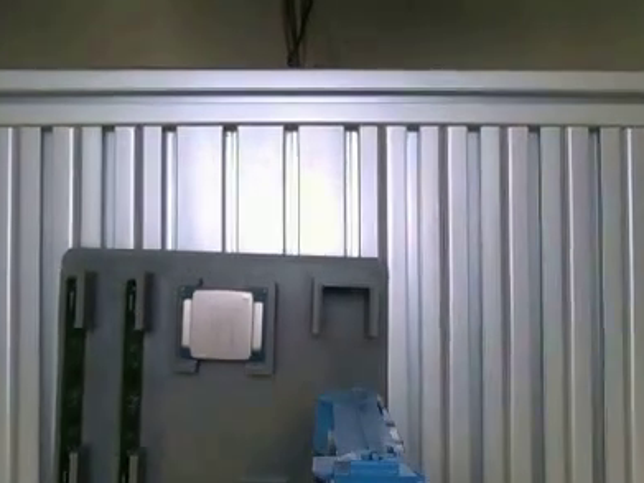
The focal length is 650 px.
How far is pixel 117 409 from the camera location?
14.60 inches

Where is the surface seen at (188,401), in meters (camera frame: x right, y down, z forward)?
(-0.083, 0.100, 0.399)

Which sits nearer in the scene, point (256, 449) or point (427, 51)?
point (256, 449)

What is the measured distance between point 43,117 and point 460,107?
0.883ft

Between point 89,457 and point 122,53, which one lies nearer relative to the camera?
point 89,457

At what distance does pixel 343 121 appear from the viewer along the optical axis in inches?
16.72

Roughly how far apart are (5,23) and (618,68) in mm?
1197

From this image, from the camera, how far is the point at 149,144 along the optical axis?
1.384ft

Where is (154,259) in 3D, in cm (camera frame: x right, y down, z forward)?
(-10.5, 1.2, 40.7)

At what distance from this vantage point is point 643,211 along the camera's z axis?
1.388 ft

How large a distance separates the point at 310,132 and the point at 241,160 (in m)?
0.048

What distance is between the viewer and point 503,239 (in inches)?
16.59

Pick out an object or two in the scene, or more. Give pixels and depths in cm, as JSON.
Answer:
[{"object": "grey fixture", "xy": [211, 424], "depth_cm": 39.8}]

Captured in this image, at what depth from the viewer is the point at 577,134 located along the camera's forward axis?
0.428 metres

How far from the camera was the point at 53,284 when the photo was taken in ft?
1.352

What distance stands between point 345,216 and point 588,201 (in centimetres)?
15.9

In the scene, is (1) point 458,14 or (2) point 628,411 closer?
(2) point 628,411

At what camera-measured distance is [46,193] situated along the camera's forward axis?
0.423 meters
